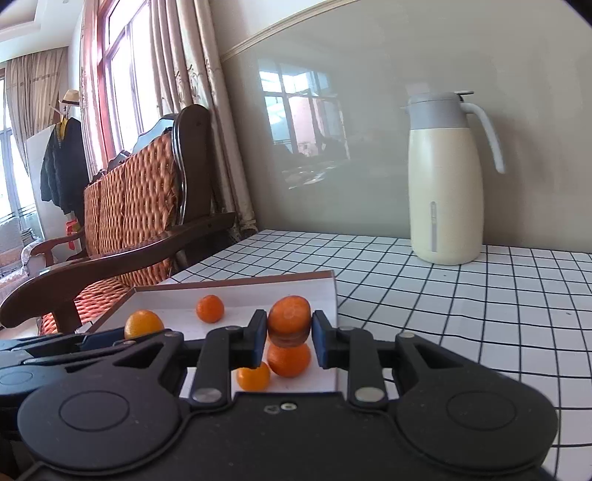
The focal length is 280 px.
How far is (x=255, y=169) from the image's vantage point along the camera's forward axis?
773 mm

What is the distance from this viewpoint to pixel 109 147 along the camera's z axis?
1.635 metres

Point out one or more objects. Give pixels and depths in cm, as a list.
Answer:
- woven orange cushion (130, 207): 93.0 cm
- checked tablecloth (463, 315): 28.0 cm
- small orange-brown fruit (289, 320): 12.8 cm
- cream thermos jug (446, 178): 35.0 cm

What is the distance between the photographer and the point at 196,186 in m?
0.723

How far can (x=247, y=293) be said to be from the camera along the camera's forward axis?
0.384 metres

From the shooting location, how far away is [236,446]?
0.137 feet

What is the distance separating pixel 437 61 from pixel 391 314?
47.3 centimetres

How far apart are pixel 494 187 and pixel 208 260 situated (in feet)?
2.056

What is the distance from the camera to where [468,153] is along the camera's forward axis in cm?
33.1

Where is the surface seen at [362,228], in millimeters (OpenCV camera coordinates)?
(167, -56, 628)

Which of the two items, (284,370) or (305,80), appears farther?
(305,80)

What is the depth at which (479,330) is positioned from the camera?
0.808 ft

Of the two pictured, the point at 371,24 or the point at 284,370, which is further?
the point at 371,24

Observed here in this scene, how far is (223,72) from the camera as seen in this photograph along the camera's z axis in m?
0.701

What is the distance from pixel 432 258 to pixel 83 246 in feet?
7.787

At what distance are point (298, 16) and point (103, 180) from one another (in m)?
1.277

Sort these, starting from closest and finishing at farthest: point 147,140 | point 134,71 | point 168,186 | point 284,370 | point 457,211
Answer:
1. point 284,370
2. point 457,211
3. point 168,186
4. point 147,140
5. point 134,71

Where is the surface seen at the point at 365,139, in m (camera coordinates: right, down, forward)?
(0.160, -0.241, 0.544)
